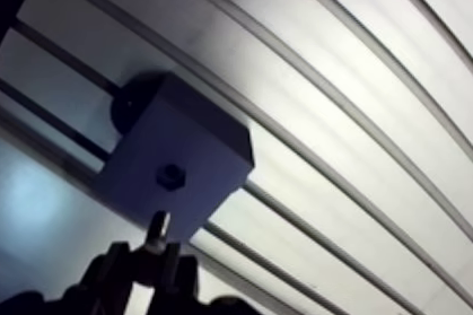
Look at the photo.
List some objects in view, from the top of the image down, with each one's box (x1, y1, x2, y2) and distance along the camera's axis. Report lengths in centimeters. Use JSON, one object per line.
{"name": "black plastic part", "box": [111, 72, 166, 135], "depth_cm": 30.1}
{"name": "gray box", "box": [95, 75, 254, 242], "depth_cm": 26.0}

